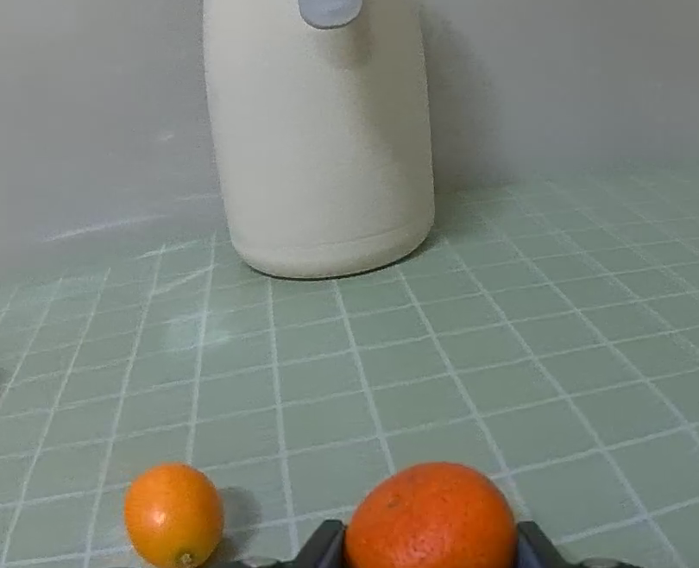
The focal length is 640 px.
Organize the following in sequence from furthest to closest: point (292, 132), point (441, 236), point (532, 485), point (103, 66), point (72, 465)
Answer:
point (103, 66)
point (441, 236)
point (292, 132)
point (72, 465)
point (532, 485)

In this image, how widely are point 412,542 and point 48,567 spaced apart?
0.467 feet

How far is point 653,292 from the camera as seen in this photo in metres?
0.308

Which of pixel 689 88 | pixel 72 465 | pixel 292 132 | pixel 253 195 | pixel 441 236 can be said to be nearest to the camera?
pixel 72 465

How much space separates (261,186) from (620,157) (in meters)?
0.324

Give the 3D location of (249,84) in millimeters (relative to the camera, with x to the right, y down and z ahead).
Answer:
(-53, -104, 320)

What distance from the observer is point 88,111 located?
45.0 centimetres

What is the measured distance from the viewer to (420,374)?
0.265 metres

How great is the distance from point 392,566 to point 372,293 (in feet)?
0.749

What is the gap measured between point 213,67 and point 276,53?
0.154 feet

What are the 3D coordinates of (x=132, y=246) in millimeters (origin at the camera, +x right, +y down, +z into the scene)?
(-167, -32, 476)

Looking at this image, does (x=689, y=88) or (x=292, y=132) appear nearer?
(x=292, y=132)

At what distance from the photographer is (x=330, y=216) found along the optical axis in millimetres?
345

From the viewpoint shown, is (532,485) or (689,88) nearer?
(532,485)

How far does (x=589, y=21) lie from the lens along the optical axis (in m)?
0.462

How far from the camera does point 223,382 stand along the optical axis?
11.02 inches

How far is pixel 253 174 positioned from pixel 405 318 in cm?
11.5

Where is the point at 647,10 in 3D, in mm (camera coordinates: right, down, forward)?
(236, -237, 461)

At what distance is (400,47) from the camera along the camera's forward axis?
329 mm

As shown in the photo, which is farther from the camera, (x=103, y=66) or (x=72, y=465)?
(x=103, y=66)

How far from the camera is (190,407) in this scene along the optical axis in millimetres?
266

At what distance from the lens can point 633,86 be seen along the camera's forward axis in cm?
48.5

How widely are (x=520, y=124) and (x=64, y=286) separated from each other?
36.3 cm
